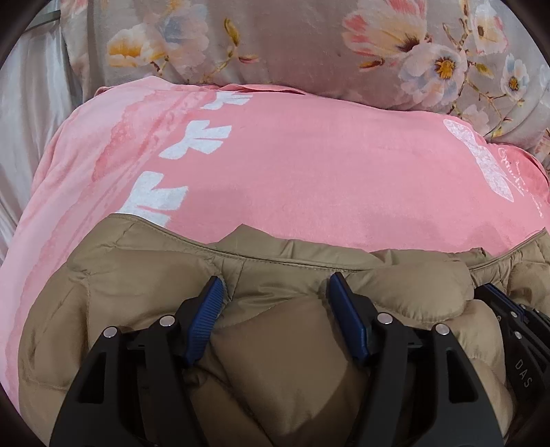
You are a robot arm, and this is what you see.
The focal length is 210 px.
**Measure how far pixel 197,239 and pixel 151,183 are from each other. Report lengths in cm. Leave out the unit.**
11.7

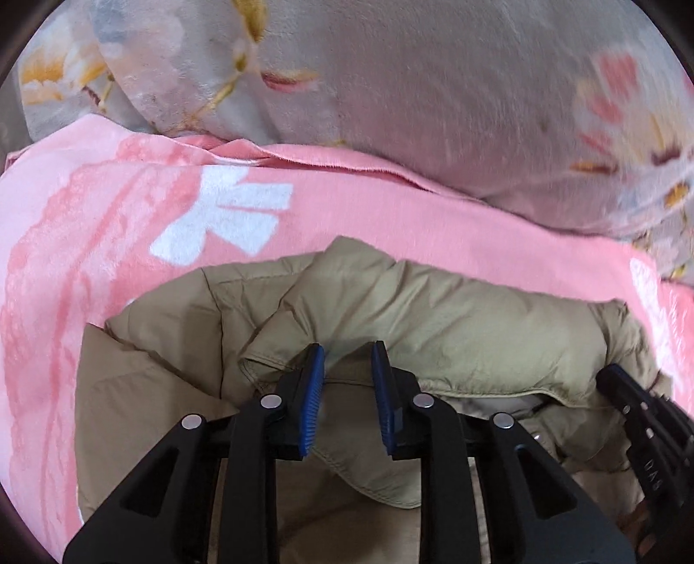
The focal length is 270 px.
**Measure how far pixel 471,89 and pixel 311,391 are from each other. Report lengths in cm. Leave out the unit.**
19.6

